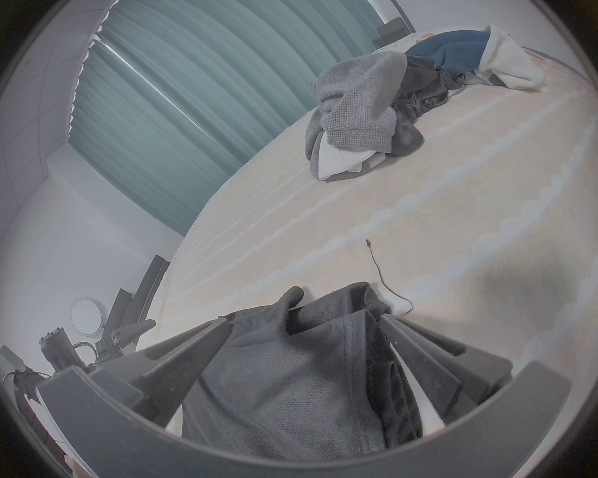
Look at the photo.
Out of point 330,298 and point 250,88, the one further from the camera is point 250,88.
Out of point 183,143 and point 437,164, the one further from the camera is point 183,143.
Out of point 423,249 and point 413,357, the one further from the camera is point 423,249.
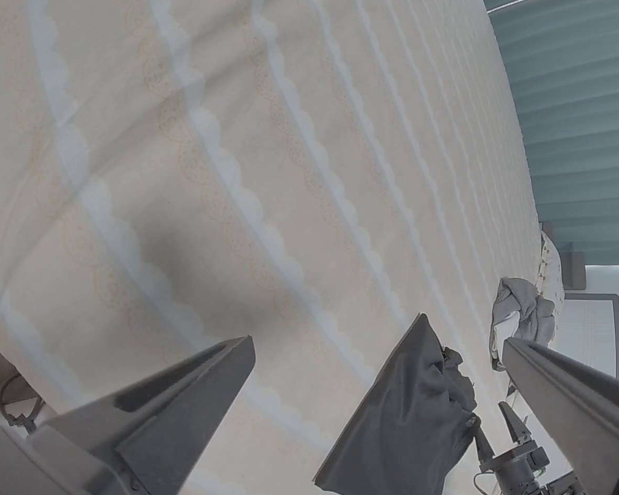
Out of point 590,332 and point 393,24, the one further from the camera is point 590,332.
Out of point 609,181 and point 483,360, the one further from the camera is point 609,181.
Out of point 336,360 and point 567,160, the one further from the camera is point 567,160.
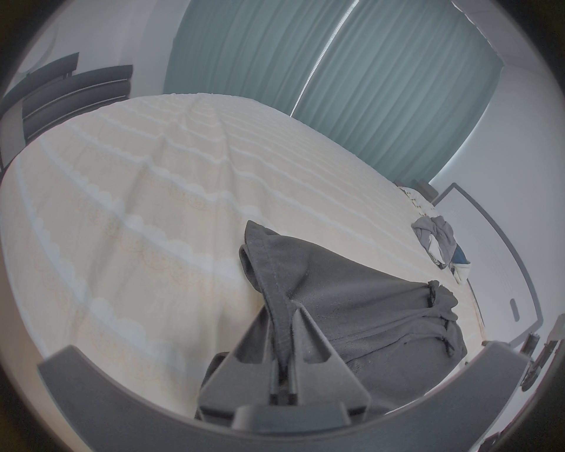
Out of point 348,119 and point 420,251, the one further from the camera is point 348,119.
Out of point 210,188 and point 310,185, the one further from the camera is point 310,185.
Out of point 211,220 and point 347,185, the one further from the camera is point 347,185.
